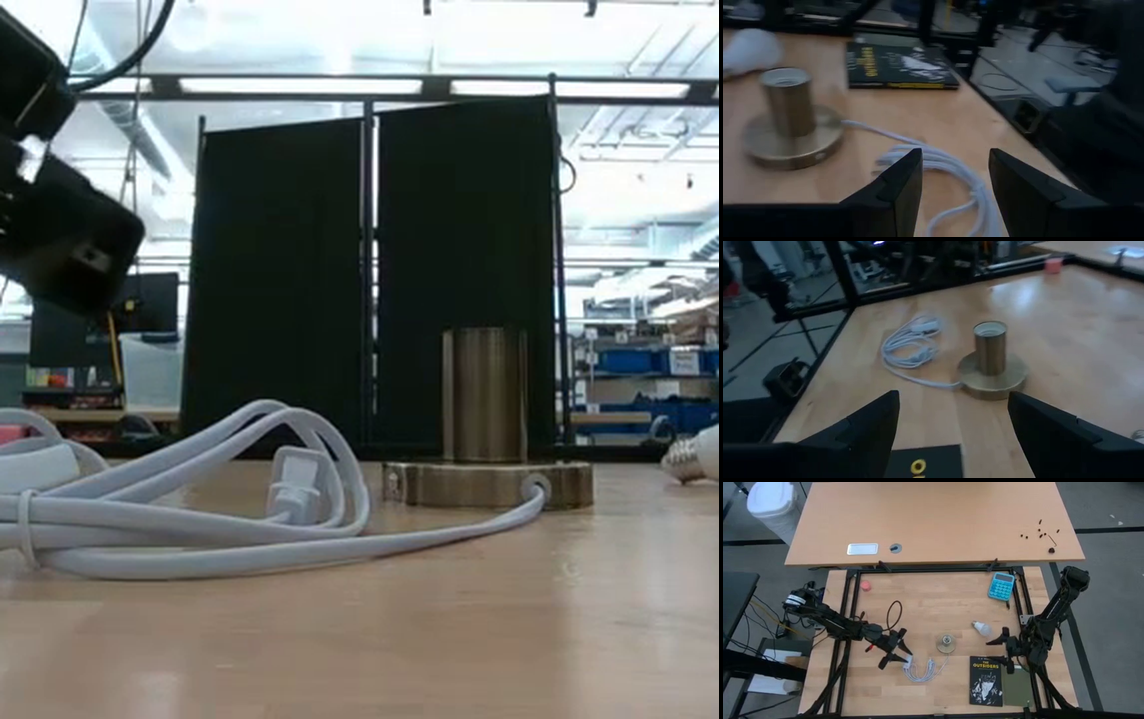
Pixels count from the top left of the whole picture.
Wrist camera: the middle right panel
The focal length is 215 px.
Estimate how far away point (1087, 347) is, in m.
0.332
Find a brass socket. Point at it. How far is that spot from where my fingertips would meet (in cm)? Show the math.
Where the fingertips would meet: pixel (955, 397), depth ≈ 10.9 cm
Brass socket: pixel (993, 363), depth ≈ 27.8 cm
Forward = object depth - fingertip depth = 27.8 - 10.9 = 16.9 cm
Right of the fingertips ≈ 6.5 cm
Down from the fingertips ≈ -1.6 cm
Total distance = √(forward² + right² + down²) = √(16.9² + 6.5² + (-1.6)²) = 18.2 cm
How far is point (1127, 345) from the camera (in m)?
0.319
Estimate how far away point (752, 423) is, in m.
0.320
